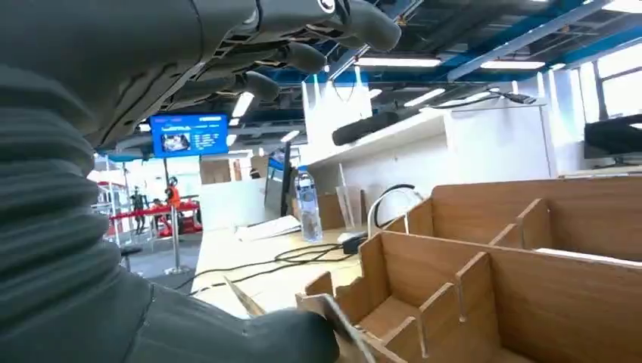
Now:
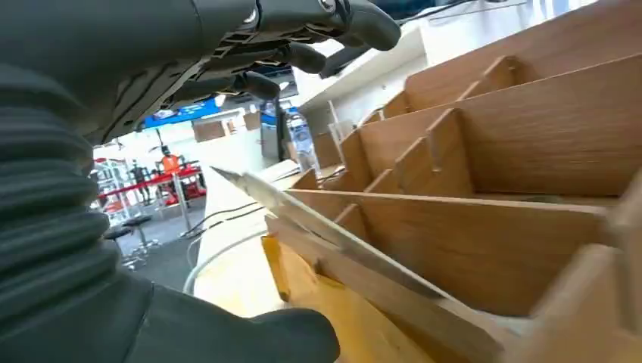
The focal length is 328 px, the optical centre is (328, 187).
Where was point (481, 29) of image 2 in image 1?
[503, 125]
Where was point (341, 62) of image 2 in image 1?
[357, 133]
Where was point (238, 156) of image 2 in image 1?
[240, 202]
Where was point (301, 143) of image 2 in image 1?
[306, 203]
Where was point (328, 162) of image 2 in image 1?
[331, 224]
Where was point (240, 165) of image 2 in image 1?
[241, 211]
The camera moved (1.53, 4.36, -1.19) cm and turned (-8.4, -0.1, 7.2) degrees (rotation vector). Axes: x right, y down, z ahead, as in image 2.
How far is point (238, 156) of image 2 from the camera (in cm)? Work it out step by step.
Same point in image 1: (240, 202)
Lens distortion: small
With the camera's turn undone = (240, 202) rotated by (8.4, 0.1, -7.2) degrees = (240, 165)
Shift in y = 165 - 156 = 9 px, too small to triangulate
Estimated depth ≈ 152.5 cm
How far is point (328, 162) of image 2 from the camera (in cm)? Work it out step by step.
Same point in image 1: (331, 224)
Lens distortion: small
With the camera's turn undone = (331, 224) rotated by (8.4, 0.1, -7.2) degrees = (333, 175)
Shift in y = 175 - 162 = 13 px
Pixels from centre = 175 - 187 = -12 px
Depth = (focal length · move down - pixels from centre · move ahead) / shift = (328 · 4.36 - (-12) · (-1.19)) / 13 = (1430.08 - 14.28) / 13 = 1415.8 / 13 = 108.9 cm
